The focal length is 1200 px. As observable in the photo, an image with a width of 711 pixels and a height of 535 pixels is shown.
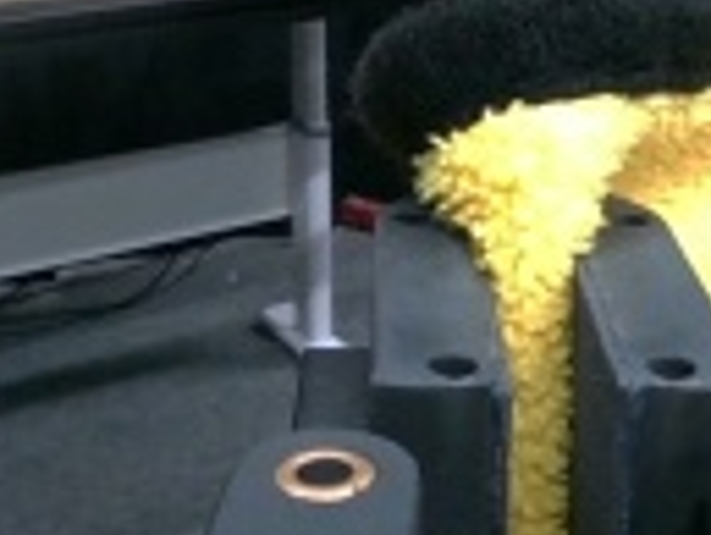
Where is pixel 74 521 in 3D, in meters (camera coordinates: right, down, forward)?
(-0.361, 0.326, 1.569)

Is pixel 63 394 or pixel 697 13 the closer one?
pixel 697 13

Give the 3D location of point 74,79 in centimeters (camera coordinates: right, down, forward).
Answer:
(-45.0, -30.3, 192.7)

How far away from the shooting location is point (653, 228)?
10.3 cm

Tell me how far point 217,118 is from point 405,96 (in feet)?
6.411

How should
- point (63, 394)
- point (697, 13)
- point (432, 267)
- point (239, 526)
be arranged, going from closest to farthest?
point (239, 526) < point (432, 267) < point (697, 13) < point (63, 394)

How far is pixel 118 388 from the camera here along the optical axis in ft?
6.089

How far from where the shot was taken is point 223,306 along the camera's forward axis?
2.097 meters

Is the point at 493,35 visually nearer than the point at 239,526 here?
No

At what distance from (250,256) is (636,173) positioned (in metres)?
2.145

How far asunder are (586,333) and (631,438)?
1.2 cm

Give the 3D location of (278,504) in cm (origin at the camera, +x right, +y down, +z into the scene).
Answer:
(-0.4, 1.4, 6.9)

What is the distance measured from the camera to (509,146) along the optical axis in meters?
0.102

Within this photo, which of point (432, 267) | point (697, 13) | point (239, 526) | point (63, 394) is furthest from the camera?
point (63, 394)

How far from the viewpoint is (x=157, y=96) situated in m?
1.985

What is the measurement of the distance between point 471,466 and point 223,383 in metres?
1.809

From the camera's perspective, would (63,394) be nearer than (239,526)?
No

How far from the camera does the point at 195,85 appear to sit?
2001 mm

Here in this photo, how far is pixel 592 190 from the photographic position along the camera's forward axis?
0.335ft

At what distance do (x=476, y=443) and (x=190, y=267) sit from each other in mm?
2166

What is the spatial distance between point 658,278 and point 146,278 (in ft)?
6.966

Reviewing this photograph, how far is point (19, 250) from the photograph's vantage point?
1688 millimetres

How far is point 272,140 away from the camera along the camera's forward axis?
1.863 meters
